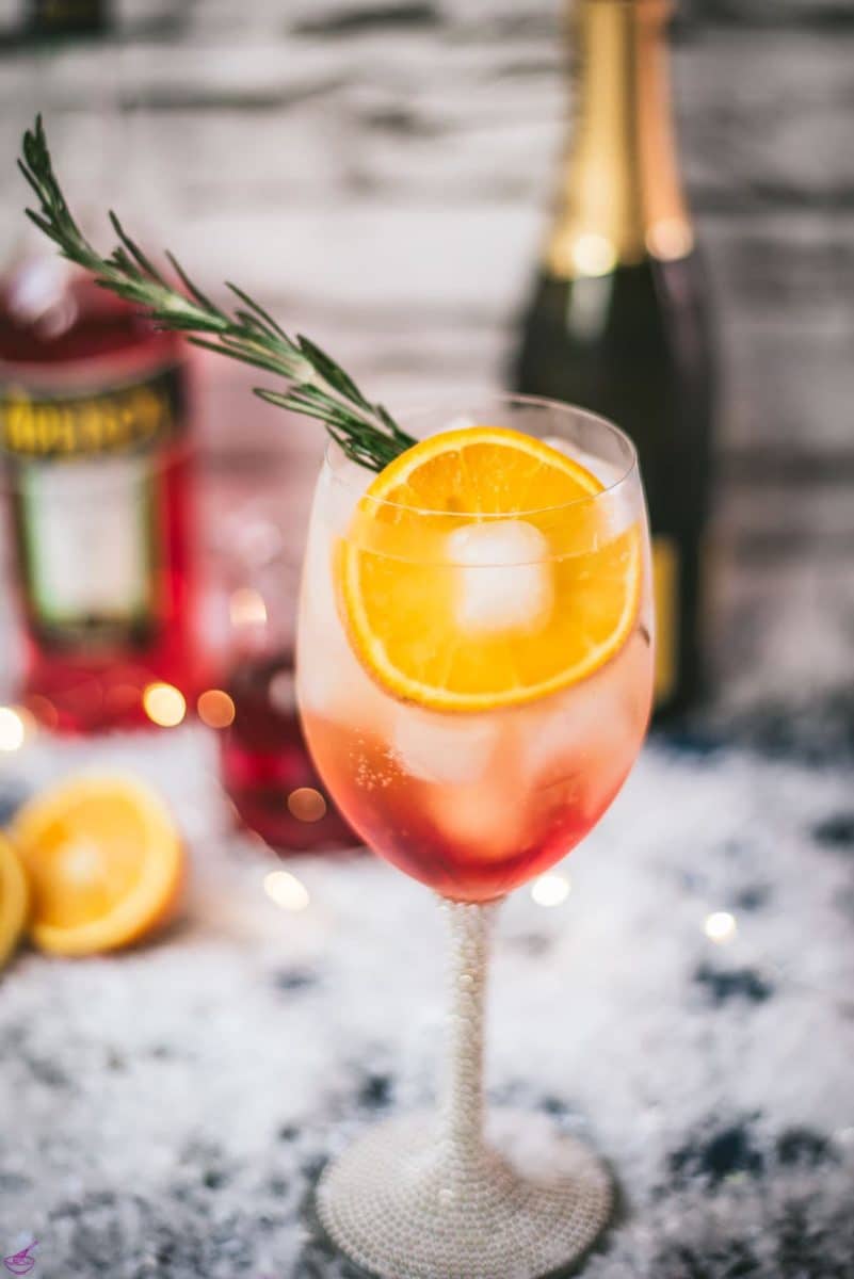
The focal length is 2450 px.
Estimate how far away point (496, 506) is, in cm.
56.1
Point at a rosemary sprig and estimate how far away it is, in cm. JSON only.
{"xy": [218, 322], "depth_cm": 57.2}
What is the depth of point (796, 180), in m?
0.864
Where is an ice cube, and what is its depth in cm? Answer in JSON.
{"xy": [501, 576], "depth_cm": 54.3}
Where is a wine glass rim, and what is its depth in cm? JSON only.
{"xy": [505, 398], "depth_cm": 61.2}
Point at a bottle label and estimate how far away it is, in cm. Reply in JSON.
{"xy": [665, 615], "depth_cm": 83.1}
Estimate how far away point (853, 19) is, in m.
0.838
